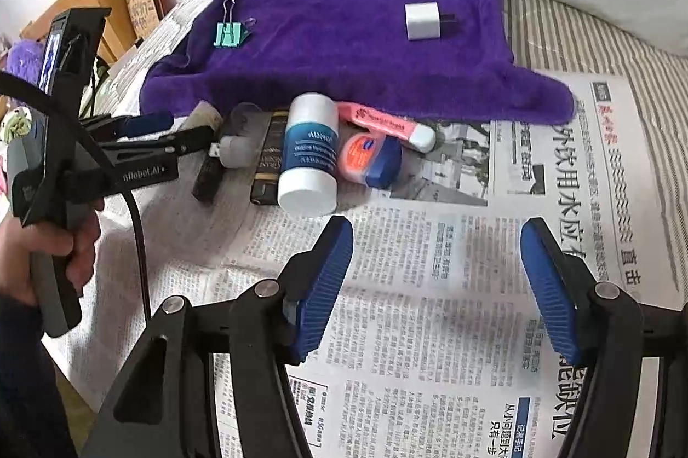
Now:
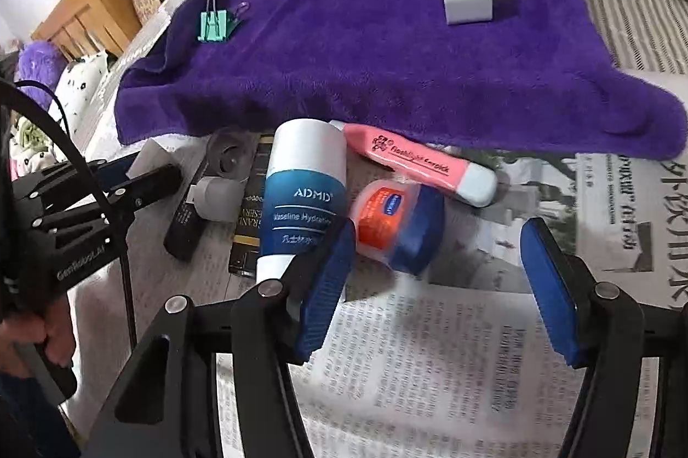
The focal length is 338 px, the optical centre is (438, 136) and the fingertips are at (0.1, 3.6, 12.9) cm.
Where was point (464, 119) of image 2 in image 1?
[416, 100]
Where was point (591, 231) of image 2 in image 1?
[499, 168]
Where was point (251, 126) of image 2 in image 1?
[264, 105]
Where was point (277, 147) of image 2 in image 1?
[294, 110]
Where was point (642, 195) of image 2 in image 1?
[537, 147]
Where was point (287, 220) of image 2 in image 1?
[303, 150]
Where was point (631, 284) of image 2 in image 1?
[529, 204]
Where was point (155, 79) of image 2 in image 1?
[180, 72]
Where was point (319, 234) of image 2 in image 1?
[324, 159]
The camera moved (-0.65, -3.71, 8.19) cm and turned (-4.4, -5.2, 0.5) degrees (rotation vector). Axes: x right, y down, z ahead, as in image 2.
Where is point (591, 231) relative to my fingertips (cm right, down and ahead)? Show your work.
Same point in image 1: (499, 168)
Lens distortion: too large to triangulate
Depth by eye: about 13.0 cm
Right of the camera: about 6.6 cm
Down from the camera: about 4.1 cm
Offset = (right, down, depth) - fingertips = (6.6, 4.1, 13.0) - (0.1, 3.6, 12.9) = (6.5, 0.5, 0.1) cm
Would closing now pinch that exact spot? no
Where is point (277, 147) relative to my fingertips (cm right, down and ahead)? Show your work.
Same point in image 1: (294, 110)
Lens distortion: small
Corrected for the turn = (294, 110) rotated by (4.4, 5.2, -0.5) degrees = (328, 86)
Shift in y = 86 - 147 = -61 px
Pixels from centre = 86 - 136 = -50 px
Depth = (focal length * move down - pixels from centre * move ahead) / shift = (338 * (-3.71) - (-50) * 8.19) / (-61) = (-1253.98 - (-409.5)) / (-61) = -844.48 / (-61) = 13.8 cm
Right of the camera: about -7.1 cm
Down from the camera: about 0.5 cm
Offset = (right, down, depth) - fingertips = (-7.1, 0.5, 13.8) - (0.1, 3.6, 12.9) = (-7.2, -3.1, 0.9) cm
Would closing now pinch that exact spot? no
